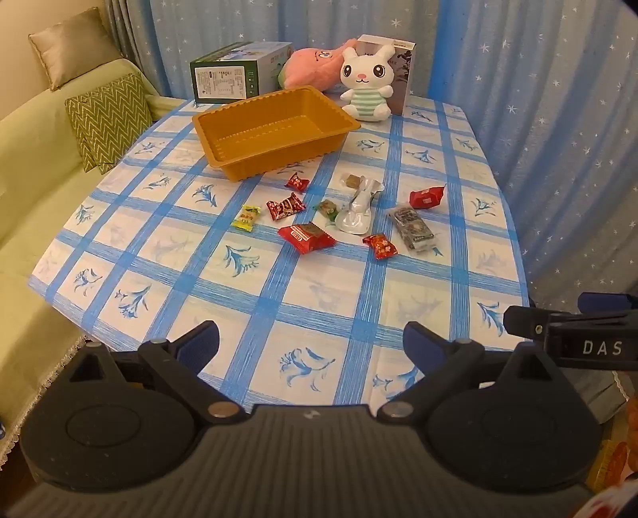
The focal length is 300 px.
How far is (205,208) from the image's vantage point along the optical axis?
0.458 metres

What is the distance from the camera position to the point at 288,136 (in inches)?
23.02

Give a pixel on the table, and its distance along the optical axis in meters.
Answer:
[471, 279], 0.374 meters

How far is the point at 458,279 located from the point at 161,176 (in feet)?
1.792

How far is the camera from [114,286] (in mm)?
361

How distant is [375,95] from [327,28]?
0.436 m

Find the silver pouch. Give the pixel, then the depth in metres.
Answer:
(357, 211), 0.429 metres

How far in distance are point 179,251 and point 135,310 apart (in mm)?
109

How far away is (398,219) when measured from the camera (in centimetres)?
41.8

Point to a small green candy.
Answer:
[328, 208]

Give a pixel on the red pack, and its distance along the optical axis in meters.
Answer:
(305,237), 0.375 meters

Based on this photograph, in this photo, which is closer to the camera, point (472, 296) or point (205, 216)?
point (472, 296)

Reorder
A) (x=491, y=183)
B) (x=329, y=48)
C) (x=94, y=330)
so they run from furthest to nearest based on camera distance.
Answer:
1. (x=329, y=48)
2. (x=491, y=183)
3. (x=94, y=330)

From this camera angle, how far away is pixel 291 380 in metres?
0.296

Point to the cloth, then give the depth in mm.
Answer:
[279, 295], 363 mm

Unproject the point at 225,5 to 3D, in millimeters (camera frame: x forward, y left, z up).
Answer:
(823, 333, 957)

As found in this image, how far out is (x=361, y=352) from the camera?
0.316 meters

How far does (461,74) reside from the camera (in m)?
0.695

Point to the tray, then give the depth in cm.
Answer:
[275,132], 59.5 cm

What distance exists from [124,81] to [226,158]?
1068 millimetres

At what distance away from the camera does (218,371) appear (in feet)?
0.980

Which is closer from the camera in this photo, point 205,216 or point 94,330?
point 94,330

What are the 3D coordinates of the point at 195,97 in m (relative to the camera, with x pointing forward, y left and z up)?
(0.709, 0.324, 0.432)
